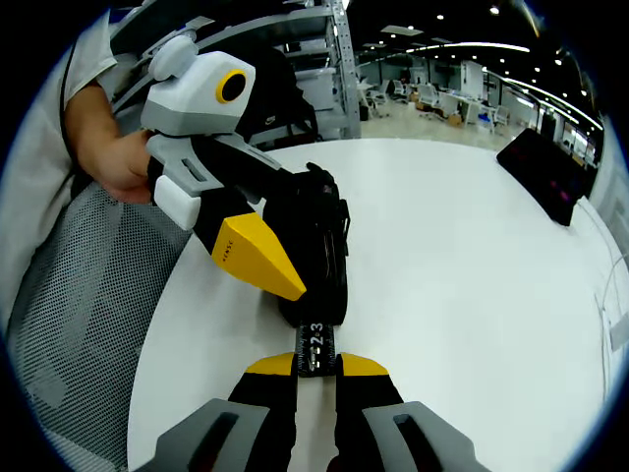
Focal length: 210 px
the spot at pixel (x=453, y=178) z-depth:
27 cm.
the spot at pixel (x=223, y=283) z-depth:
18 cm.
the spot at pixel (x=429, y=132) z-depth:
236 cm.
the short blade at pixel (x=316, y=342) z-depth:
11 cm.
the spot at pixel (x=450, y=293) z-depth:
14 cm.
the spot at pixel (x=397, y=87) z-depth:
351 cm.
